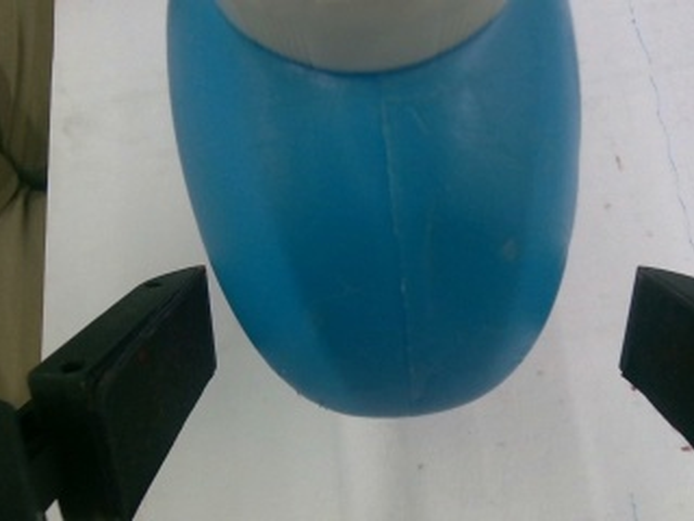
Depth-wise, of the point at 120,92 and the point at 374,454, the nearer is the point at 374,454.
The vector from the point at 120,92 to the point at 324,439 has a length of 198 mm.
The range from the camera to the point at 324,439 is 201 mm.
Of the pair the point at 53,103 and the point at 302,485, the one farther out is the point at 53,103.
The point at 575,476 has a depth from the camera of 189 mm.
